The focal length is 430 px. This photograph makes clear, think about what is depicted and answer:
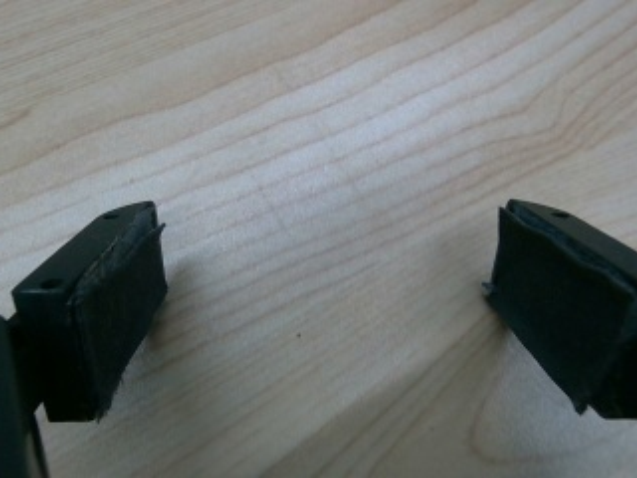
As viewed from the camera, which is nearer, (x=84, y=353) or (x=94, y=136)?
(x=84, y=353)

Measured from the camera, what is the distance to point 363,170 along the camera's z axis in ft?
0.381

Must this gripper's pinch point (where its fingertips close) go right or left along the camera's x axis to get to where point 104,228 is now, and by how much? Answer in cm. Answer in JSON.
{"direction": "left", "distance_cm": 3.9}

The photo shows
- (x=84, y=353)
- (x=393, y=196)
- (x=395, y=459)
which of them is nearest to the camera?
(x=84, y=353)

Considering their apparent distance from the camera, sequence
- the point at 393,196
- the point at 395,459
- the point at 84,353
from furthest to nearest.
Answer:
the point at 393,196 > the point at 395,459 > the point at 84,353

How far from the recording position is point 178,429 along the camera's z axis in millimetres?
90

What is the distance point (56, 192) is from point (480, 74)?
0.407 feet

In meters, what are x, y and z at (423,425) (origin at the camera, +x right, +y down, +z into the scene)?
(0.022, 0.040, 0.093)

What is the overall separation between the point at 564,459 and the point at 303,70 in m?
0.117

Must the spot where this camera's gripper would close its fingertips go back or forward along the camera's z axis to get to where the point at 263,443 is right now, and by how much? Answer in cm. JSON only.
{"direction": "back", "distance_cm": 1.8}

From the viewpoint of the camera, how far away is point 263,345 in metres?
0.098

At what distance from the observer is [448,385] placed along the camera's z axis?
9.6 centimetres

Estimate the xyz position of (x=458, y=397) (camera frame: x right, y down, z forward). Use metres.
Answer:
(0.030, 0.034, 0.095)

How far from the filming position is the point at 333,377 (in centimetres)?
9.6

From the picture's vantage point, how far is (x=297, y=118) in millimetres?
122

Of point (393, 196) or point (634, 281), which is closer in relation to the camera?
point (634, 281)

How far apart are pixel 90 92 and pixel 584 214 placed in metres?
0.140

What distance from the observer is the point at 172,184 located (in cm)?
11.2

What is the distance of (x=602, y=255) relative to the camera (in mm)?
70

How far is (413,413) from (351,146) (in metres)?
0.069

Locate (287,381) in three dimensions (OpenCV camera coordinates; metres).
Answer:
(-0.007, 0.031, 0.095)

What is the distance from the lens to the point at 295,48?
132 mm

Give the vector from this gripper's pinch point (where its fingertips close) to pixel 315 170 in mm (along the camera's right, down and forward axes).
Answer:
(-1, -14, 8)

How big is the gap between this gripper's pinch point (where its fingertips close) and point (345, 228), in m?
0.007

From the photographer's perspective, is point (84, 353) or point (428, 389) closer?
point (84, 353)

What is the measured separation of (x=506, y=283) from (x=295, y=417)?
5.2 centimetres

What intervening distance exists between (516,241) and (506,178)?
36mm
